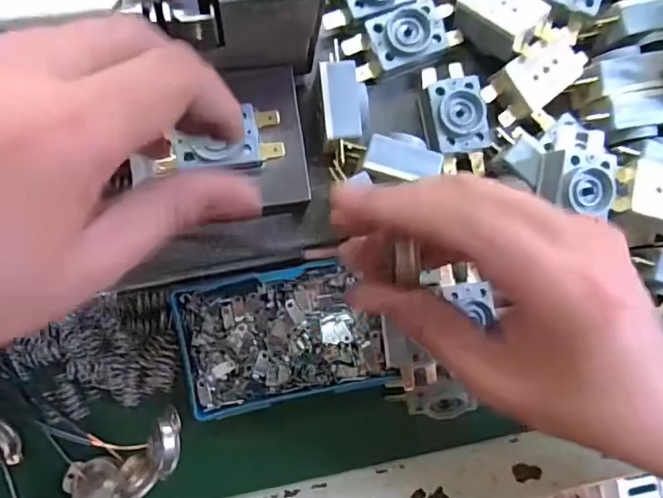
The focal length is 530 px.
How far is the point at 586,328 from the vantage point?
0.527 feet

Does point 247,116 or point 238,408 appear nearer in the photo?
point 247,116

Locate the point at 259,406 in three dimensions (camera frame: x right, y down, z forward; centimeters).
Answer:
(-3.8, 8.3, 27.3)

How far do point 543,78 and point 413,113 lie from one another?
65 millimetres

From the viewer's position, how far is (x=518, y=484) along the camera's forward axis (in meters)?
0.310

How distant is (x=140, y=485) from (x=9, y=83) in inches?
8.01

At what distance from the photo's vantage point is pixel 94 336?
26.6cm

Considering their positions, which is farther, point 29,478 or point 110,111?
point 29,478

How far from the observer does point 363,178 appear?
9.94 inches

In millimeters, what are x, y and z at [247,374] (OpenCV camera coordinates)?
(-46, 68, 279)

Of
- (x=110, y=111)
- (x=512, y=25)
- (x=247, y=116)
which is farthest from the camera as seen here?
(x=512, y=25)

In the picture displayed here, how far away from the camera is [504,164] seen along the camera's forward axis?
0.868 ft

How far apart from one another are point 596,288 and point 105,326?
22.5 cm

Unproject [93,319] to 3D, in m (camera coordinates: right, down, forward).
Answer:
(-0.124, 0.037, 0.265)

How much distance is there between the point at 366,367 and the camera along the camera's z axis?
0.931ft

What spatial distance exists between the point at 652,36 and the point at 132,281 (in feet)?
0.958

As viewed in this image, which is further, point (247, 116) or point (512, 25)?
point (512, 25)

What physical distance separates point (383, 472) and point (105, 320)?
6.92 inches

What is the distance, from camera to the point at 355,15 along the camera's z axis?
0.270 meters

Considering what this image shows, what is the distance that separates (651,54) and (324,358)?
8.93 inches

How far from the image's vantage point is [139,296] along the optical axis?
0.270m

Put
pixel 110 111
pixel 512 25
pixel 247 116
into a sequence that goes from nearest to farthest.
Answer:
pixel 110 111, pixel 247 116, pixel 512 25

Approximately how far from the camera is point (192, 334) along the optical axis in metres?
0.276
